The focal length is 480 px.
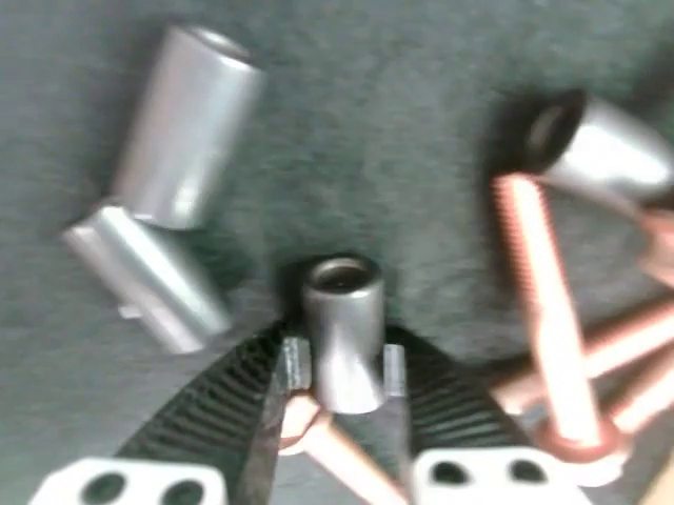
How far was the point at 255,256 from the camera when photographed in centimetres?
12.7

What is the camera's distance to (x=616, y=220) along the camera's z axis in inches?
5.03

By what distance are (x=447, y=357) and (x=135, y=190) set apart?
0.08m

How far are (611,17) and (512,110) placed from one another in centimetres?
2.8

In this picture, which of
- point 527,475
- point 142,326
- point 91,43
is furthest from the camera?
point 142,326

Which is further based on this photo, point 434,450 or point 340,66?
point 340,66

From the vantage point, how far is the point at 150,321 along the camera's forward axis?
12.3cm

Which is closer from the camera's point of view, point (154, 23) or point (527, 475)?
point (527, 475)

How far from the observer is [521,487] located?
7.4 centimetres

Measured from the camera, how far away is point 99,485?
7.4 centimetres

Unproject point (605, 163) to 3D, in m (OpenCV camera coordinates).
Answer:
(0.059, -0.018, 0.104)

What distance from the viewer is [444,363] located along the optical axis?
110mm

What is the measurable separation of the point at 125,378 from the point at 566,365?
0.409ft

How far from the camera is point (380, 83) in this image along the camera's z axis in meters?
0.11

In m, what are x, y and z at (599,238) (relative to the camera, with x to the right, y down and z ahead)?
(0.072, -0.002, 0.129)

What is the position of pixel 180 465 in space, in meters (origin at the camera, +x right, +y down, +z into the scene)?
(-0.025, 0.036, 0.078)

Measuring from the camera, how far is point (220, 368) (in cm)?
10.6

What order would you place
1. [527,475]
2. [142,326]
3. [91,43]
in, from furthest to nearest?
1. [142,326]
2. [91,43]
3. [527,475]

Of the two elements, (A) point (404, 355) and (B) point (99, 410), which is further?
(B) point (99, 410)

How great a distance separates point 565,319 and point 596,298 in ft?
0.06

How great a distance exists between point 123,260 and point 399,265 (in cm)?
7.0

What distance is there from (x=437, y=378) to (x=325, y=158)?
57 mm

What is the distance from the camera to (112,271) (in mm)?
116
